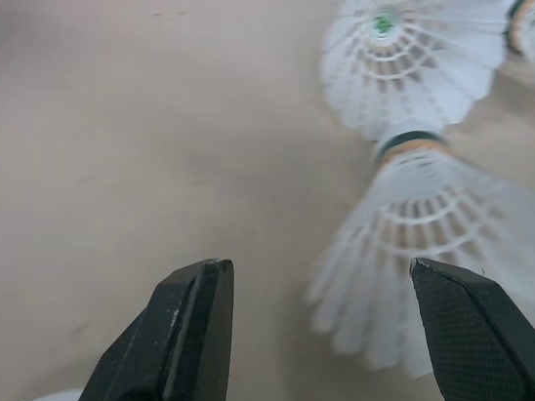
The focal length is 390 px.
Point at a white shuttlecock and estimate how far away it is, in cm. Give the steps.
Position in the image: (403, 60)
Edges: (321, 70), (494, 70)
Size in the image = 494 − 321 = 173 px
Actual size ≈ 6.9 cm
Depth = focal length × actual size / size in the image = 390 × 6.9 / 173 = 15.6 cm
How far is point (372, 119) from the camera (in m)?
0.153
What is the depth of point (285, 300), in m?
0.107
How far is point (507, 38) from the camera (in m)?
0.151
